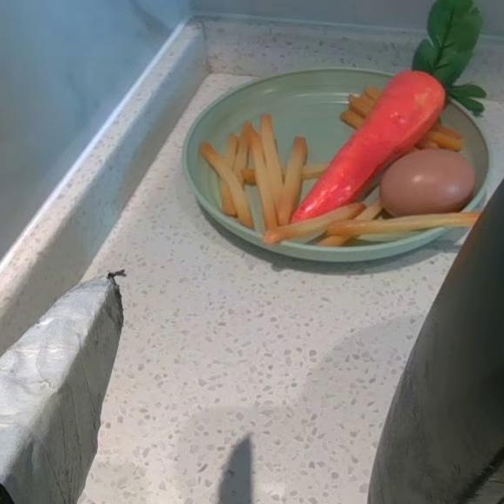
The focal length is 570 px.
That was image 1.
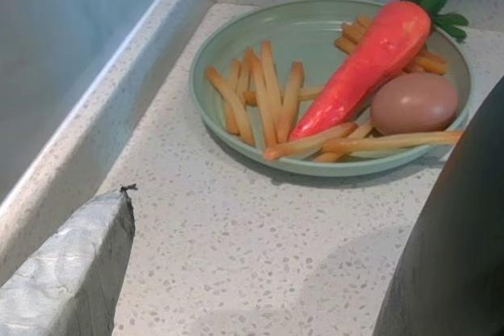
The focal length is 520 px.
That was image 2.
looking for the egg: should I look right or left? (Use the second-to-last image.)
Right
